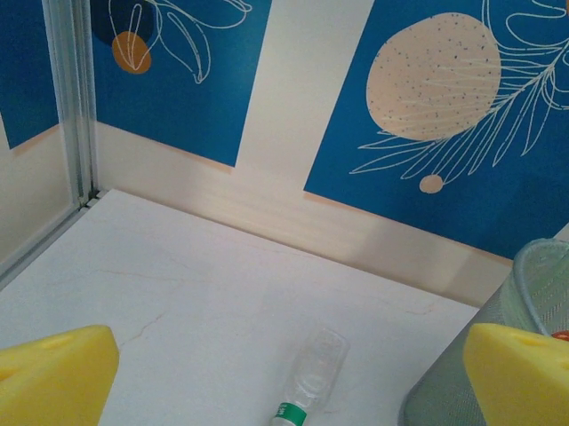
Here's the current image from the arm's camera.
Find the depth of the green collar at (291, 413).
396mm
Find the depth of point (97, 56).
528mm
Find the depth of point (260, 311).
544mm
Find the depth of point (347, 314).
585mm
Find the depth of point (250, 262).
616mm
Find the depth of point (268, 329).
522mm
